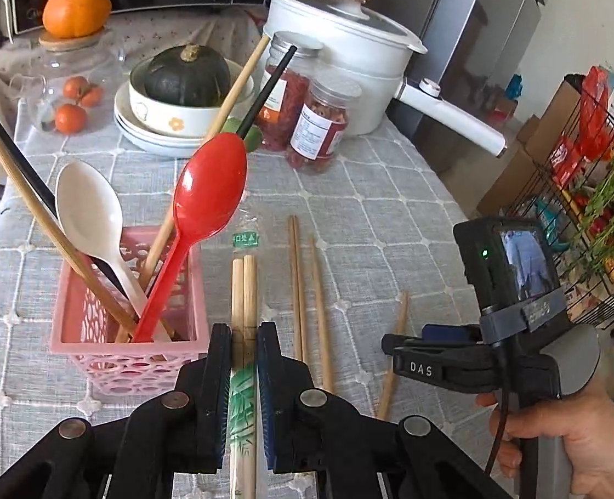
> Is it the dark squash located at (189, 81) or the white spoon located at (91, 213) that's farther from the camera?
a) the dark squash
b) the white spoon
a
> Where along the depth axis is the white pot located at (343, 43), counting from the camera?
a) 21.6 in
b) 14.1 in
b
> In three-dimensional space, how far apart are the white pot located at (343, 43) and the white spoon located at (91, 213)?
a) 93.8 in
b) 14.0 in
c) 49.7 in
d) 26.4 in
b
> Estimate how far the point at (359, 141) lies from the dark squash located at (189, 81) in the physical scene.
a) 11.0 in
b) 17.2 in
a
> For this image, determine the depth of the pink utensil basket located at (129, 355).
a) 27.3 in
b) 5.2 in
c) 9.0 in
d) 15.7 in
b
> Let me check the distance from the pink utensil basket located at (129, 355) to the point at (344, 287).
a) 6.2 in
b) 4.4 in
c) 8.8 in
d) 3.1 in
c
> Estimate the extra distance from the camera to the point at (335, 175) compared with the point at (341, 245).
a) 4.1 in
b) 2.7 in
c) 1.8 in
d) 6.2 in
b
